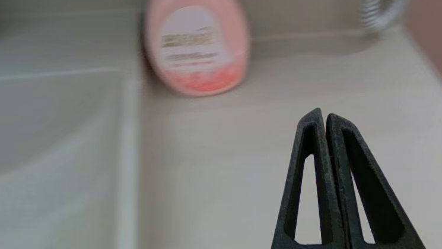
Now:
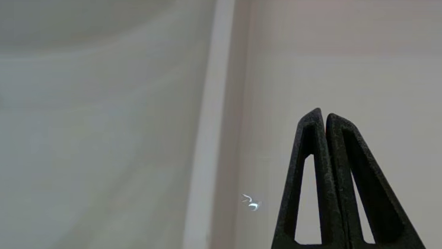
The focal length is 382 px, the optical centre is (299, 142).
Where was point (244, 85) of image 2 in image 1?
[155, 198]
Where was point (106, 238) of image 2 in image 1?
out of view
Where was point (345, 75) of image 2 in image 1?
[245, 175]
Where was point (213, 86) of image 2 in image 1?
[125, 211]
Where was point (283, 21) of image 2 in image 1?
[185, 133]
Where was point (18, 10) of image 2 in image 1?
out of view
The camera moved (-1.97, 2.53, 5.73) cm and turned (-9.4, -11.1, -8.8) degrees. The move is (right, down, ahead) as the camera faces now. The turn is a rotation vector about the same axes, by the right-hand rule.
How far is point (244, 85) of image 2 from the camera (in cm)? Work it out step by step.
Match in image 1: (155, 198)
Lens distortion: small
Corrected for the turn = (155, 198) rotated by (9.4, 11.1, 8.8) degrees = (233, 118)
Parallax in y = 118 - 85 = 33 px
Pixels from centre = 118 - 142 = -24 px
Depth = (focal length * move down - pixels from centre * move ahead) / parallax = (382 * 2.53 - (-24) * 5.73) / 33 = (966.46 - (-137.52)) / 33 = 1103.98 / 33 = 33.5 cm
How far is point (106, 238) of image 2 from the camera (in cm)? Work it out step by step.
Match in image 1: out of view, so can't triangulate
Estimated depth ≈ 29.8 cm
